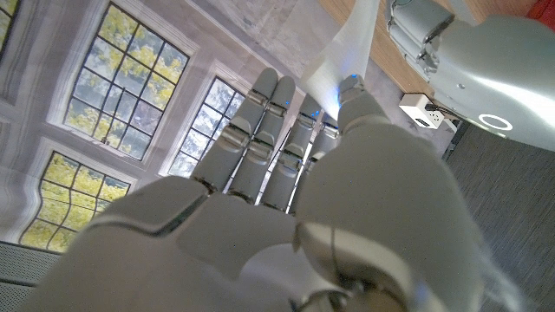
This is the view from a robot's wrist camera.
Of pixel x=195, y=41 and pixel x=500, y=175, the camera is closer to pixel x=195, y=41.
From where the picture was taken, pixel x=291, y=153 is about 12.5 cm away.
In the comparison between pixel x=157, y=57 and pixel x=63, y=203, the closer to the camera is pixel x=157, y=57.
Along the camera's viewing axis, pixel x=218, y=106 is 49.3 cm out.
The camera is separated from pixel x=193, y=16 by 43.2 cm.
